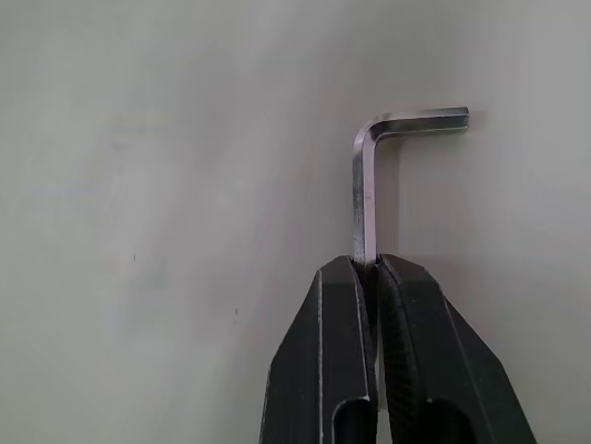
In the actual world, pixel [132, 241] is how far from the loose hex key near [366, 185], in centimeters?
6.1 cm.
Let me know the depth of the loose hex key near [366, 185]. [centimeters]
10.1 cm.
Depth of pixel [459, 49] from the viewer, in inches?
4.0 in.
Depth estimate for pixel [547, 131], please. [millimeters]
94 mm.
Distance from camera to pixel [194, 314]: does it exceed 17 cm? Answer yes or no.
No.
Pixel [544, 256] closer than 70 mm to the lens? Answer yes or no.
No.
